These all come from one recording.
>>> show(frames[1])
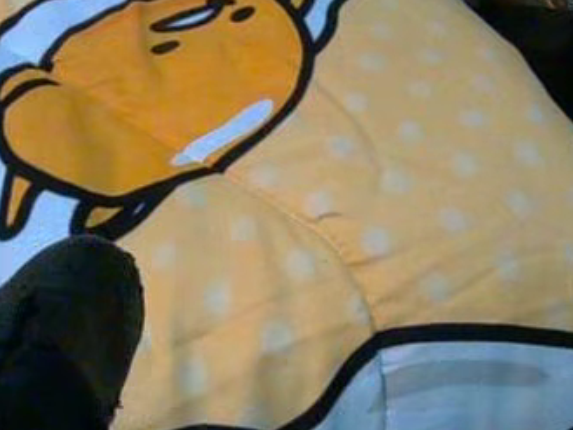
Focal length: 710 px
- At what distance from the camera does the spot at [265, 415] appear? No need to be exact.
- 24cm
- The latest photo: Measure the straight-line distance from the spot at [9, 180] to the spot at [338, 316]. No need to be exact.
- 14cm
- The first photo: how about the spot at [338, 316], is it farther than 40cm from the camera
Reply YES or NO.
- NO
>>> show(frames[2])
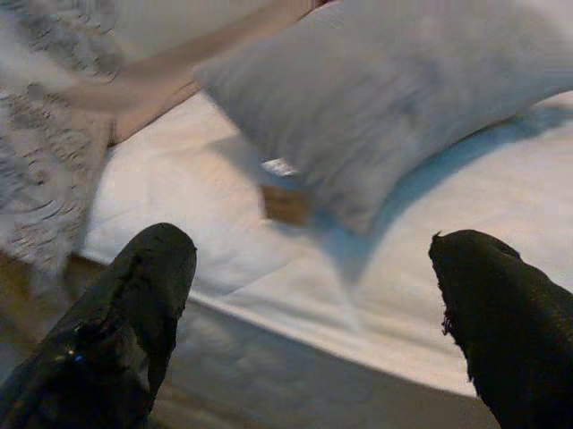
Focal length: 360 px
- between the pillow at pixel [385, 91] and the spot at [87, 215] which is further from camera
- the spot at [87, 215]
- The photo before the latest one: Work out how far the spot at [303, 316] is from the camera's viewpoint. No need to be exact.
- 25cm
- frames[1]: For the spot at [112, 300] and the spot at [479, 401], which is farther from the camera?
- the spot at [479, 401]
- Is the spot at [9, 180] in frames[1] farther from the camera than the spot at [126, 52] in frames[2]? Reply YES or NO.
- NO
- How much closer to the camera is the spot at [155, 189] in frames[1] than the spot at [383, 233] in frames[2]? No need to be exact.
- 8cm
